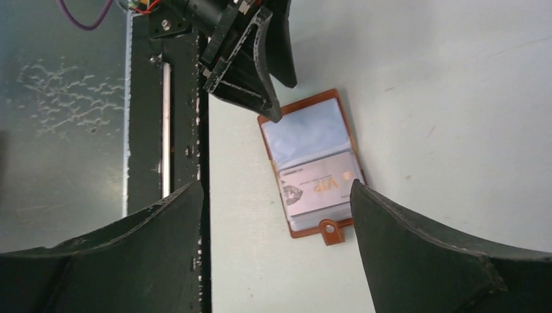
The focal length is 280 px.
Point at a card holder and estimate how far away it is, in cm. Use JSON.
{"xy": [309, 140], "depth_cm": 34.0}
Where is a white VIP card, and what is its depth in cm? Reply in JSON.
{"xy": [317, 182], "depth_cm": 32.7}
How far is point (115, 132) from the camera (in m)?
0.43
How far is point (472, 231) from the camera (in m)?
0.29
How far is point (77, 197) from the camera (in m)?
0.43
